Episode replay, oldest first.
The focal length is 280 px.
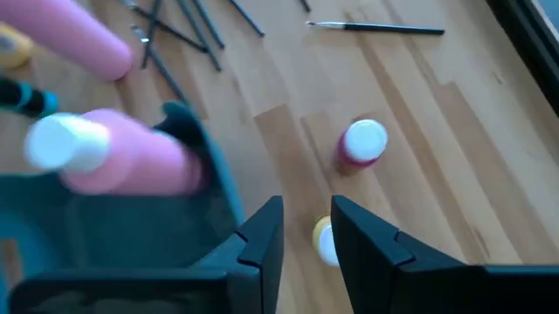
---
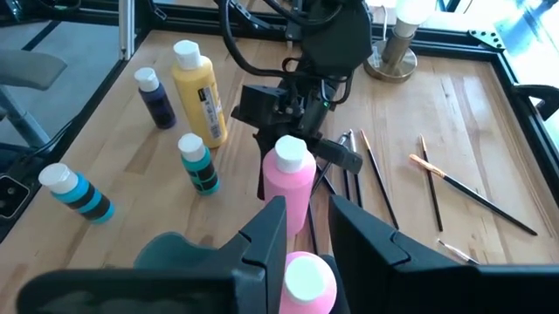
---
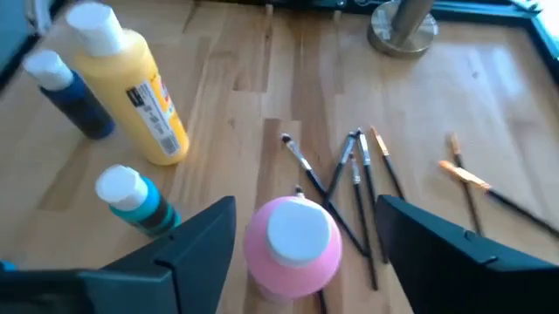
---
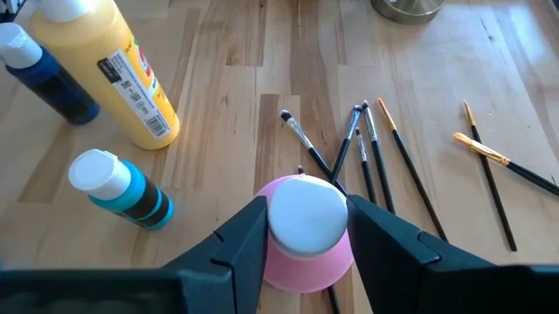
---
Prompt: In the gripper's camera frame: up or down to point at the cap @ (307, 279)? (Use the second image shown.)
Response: Move the hand down.

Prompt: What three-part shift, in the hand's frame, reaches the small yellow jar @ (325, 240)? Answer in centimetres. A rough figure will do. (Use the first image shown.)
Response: Move 2 centimetres to the right, 6 centimetres down and 6 centimetres forward.

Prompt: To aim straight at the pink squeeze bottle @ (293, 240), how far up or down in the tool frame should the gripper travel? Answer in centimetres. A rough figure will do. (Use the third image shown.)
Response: Offset is 2 centimetres down.

